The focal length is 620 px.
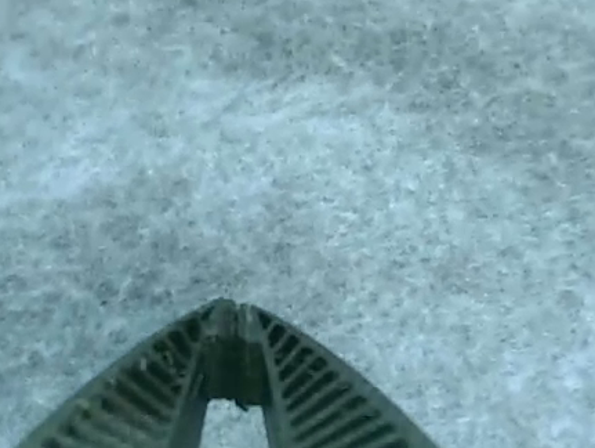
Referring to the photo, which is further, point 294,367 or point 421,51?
point 421,51

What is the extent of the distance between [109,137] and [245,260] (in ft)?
0.149

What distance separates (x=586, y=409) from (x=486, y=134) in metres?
0.071

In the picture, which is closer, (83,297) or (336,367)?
(336,367)

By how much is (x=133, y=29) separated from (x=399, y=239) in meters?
0.087

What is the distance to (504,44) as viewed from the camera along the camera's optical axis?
0.169 meters

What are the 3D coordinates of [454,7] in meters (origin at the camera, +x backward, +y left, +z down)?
(-0.169, -0.043, -0.059)

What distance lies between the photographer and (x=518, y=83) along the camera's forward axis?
167 millimetres

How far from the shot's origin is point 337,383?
0.337 feet

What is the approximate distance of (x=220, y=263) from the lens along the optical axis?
0.487 ft

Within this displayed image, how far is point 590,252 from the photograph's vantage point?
0.527ft

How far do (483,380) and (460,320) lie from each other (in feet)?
0.049

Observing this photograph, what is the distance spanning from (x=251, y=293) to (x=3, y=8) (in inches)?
3.80

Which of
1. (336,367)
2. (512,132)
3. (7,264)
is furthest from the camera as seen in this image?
(512,132)

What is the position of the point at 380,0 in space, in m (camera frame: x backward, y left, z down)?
(-0.168, -0.022, -0.061)

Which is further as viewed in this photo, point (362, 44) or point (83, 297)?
point (362, 44)

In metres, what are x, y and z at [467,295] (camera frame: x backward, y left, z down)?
(-0.154, -0.041, 0.017)

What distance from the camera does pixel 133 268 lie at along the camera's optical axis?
14.6cm

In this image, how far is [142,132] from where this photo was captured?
15.3 centimetres

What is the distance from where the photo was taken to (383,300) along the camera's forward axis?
0.496 ft

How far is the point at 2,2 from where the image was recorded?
15.6 cm

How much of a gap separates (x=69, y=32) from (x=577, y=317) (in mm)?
146

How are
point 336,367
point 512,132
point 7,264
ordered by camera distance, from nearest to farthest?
point 336,367 < point 7,264 < point 512,132
